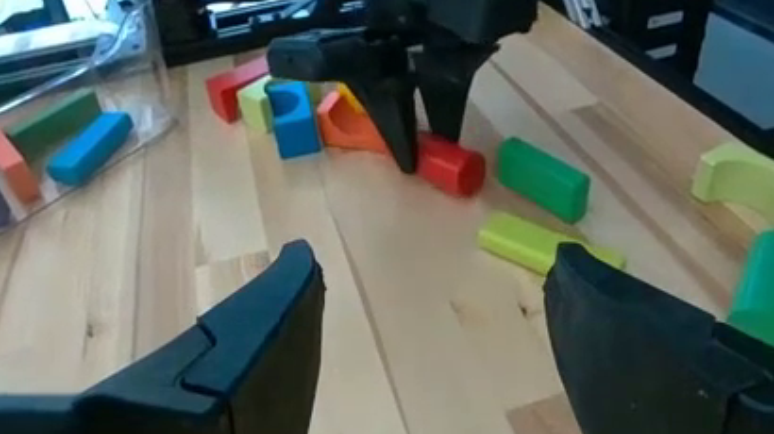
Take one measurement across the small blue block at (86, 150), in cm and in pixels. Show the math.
Real size ≈ 7.3 cm
Endpoints: (58, 179), (124, 114)
Apparent size = sqrt((124 - 58)^2 + (179 - 114)^2) = 93 px
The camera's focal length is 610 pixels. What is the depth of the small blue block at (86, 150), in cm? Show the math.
Distance from the camera = focal length * real size / apparent size = 610 * 7.3 / 93 = 47.9 cm
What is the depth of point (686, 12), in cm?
70.7
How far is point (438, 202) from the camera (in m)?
0.389
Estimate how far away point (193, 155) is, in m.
0.464
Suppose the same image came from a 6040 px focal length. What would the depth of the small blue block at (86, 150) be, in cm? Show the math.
Distance from the camera = focal length * real size / apparent size = 6040 * 7.3 / 93 = 474.1 cm
